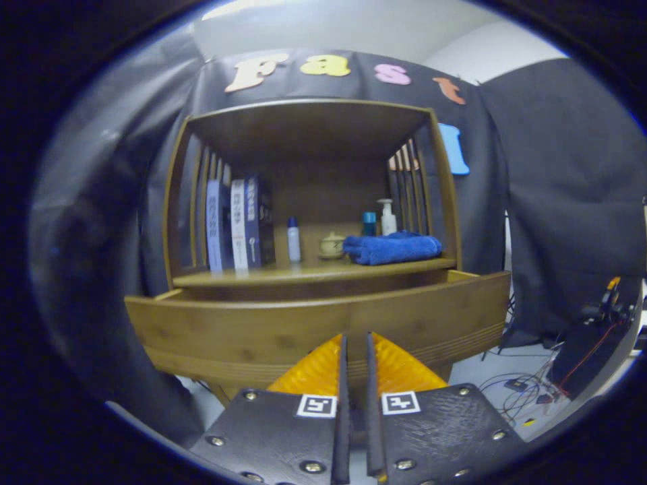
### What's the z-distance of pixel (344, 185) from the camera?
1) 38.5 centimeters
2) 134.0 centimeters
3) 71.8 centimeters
3

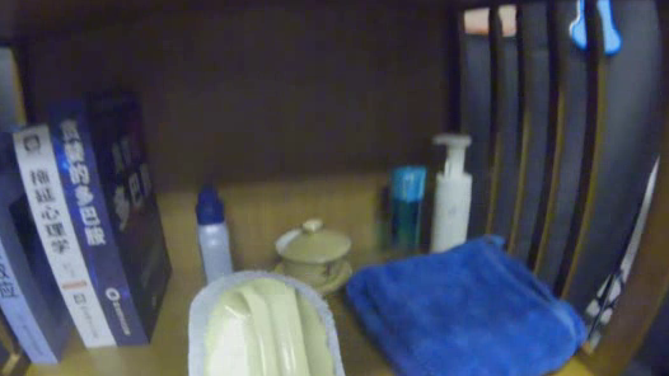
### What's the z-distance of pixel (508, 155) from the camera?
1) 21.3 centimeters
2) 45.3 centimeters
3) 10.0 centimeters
2

